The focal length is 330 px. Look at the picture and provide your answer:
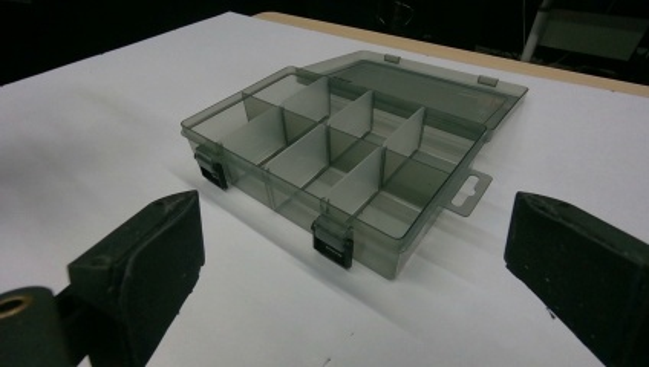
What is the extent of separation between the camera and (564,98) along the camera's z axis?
34.0 cm

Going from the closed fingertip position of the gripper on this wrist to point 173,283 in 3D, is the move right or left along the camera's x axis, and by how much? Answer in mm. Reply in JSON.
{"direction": "left", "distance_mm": 40}

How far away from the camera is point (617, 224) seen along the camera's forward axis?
220mm

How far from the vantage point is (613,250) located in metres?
0.062

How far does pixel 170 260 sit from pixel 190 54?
1.581 ft

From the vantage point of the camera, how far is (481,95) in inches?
13.45

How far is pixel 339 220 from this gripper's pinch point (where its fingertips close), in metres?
0.072

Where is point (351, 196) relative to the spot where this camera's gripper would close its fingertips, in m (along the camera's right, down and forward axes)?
(0.009, 0.002, 0.102)

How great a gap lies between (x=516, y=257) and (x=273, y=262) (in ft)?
0.501

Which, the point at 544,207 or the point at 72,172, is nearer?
the point at 544,207

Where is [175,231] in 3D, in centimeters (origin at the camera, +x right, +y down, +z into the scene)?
(-3.1, 1.0, 6.8)

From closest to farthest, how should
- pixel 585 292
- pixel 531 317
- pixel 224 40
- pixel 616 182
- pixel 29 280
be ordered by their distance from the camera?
pixel 585 292
pixel 531 317
pixel 29 280
pixel 616 182
pixel 224 40

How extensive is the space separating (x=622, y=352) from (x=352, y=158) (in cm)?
19.8

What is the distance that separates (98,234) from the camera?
233 millimetres

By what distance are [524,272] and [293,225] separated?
16.5 cm

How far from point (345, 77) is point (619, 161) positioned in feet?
0.860

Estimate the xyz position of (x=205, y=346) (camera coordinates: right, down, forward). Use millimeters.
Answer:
(-62, 86, 173)

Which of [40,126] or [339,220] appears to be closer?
[339,220]

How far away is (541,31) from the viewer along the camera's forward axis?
1365mm

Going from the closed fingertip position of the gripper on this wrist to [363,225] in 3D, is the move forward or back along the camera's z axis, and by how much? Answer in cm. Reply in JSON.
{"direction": "forward", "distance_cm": 6.1}

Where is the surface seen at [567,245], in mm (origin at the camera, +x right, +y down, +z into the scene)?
(52, 13, 70)

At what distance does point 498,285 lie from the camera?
0.627ft

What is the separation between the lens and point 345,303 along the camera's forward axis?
0.615ft

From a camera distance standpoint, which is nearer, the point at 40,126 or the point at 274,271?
the point at 274,271

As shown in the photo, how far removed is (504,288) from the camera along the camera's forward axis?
18.9 cm

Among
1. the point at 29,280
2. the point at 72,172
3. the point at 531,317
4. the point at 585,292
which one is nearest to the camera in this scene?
the point at 585,292

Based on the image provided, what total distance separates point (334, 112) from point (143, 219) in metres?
0.279
